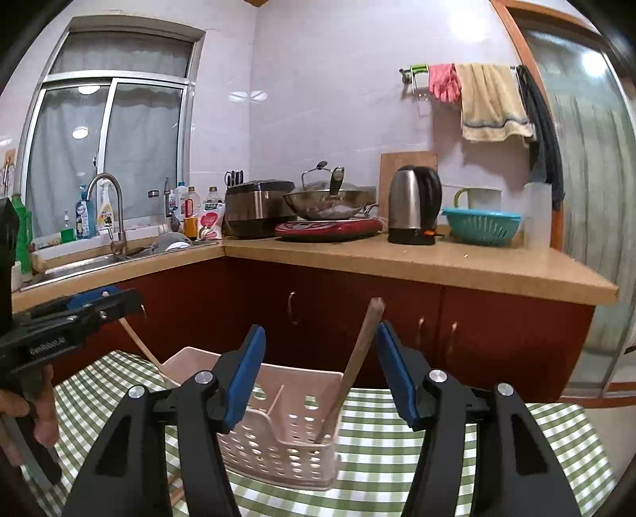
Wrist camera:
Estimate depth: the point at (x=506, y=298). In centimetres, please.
Roughly 35.7 cm
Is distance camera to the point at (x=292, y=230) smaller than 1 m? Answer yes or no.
Yes
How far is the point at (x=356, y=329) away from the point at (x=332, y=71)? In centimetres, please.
Roughly 128.1 cm
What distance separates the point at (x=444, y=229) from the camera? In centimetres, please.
Roughly 87.4 cm
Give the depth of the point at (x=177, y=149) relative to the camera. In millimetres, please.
Roughly 1222 mm
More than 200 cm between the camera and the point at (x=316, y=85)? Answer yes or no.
No
